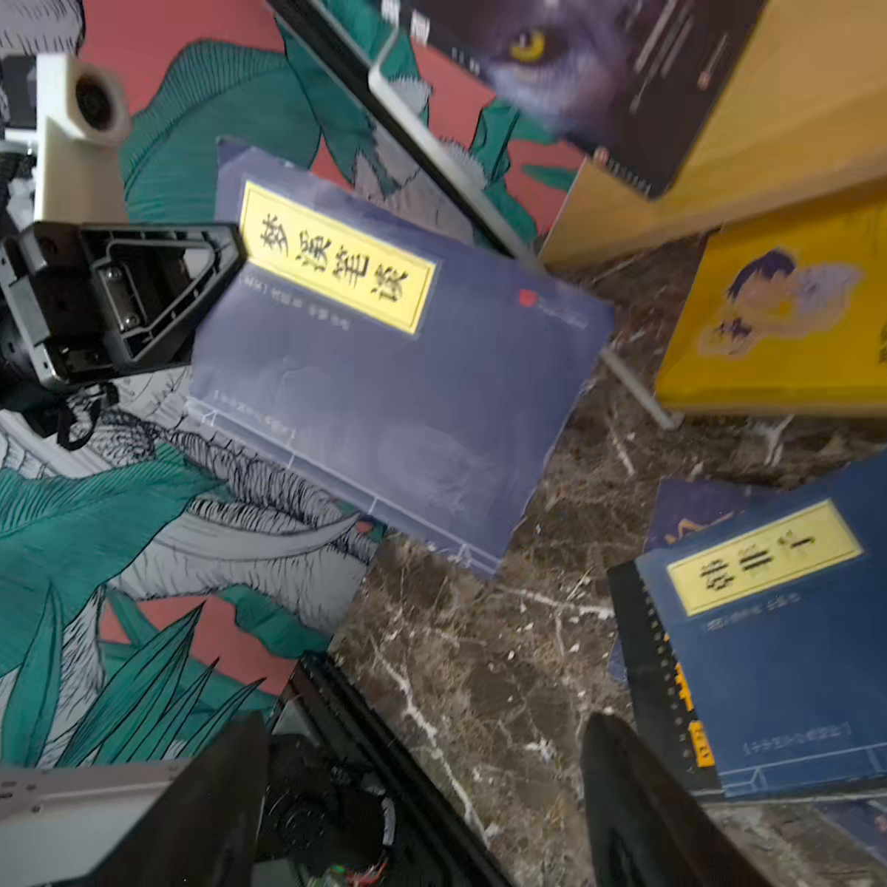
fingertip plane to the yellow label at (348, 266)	16.3 centimeters
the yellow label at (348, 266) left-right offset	Left by 3.2 centimeters
